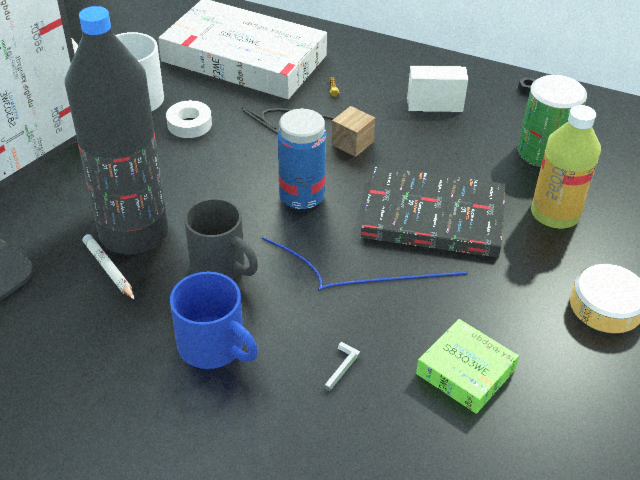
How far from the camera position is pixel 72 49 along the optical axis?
3.500 ft

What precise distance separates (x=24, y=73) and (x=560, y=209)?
672mm

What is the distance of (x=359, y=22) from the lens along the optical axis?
67.92 inches

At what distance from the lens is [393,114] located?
132.1 cm

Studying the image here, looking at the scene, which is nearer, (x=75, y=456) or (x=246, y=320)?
(x=75, y=456)

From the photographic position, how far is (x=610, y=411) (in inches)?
37.49

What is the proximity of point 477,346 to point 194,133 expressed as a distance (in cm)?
53.1

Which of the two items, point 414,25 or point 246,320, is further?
point 414,25

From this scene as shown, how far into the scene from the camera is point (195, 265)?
1068mm

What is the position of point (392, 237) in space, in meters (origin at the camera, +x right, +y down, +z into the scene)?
(0.092, -0.003, 1.124)

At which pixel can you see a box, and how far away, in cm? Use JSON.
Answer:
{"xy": [437, 88], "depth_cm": 129.8}

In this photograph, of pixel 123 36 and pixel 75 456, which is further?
pixel 123 36

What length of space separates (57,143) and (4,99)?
0.363 ft

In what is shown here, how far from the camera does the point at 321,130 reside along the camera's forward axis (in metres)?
1.093

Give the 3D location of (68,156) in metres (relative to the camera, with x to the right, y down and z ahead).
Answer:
(-0.351, -0.116, 1.240)

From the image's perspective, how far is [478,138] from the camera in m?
1.284

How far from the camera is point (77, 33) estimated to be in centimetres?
146.5

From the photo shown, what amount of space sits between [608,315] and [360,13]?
911 mm
